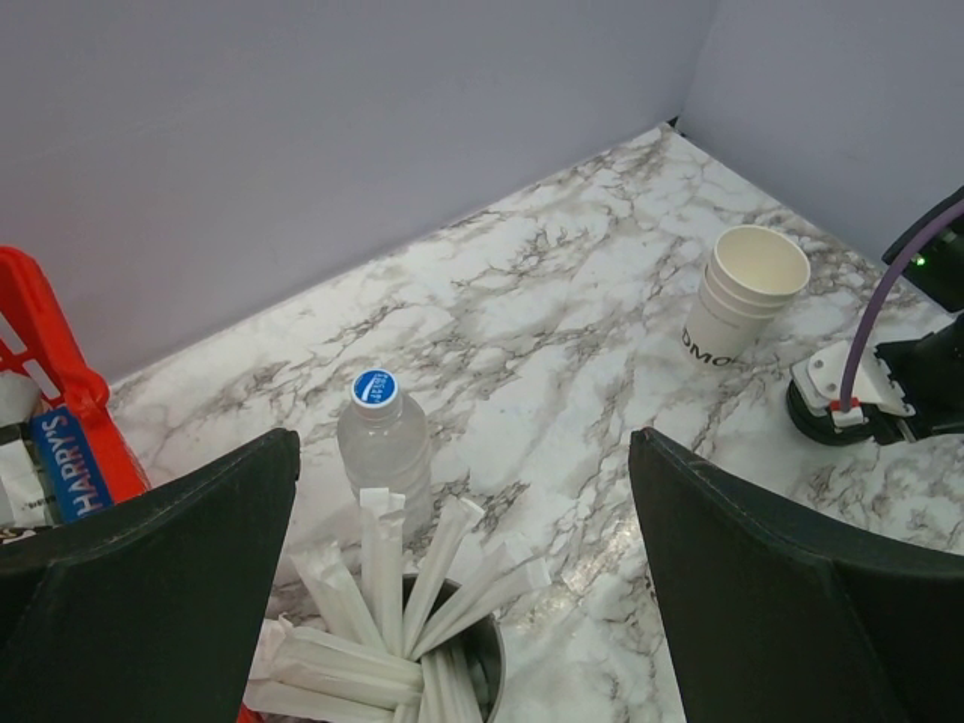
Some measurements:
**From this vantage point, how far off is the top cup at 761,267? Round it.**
about 57 centimeters

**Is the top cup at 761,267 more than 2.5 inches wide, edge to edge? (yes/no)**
yes

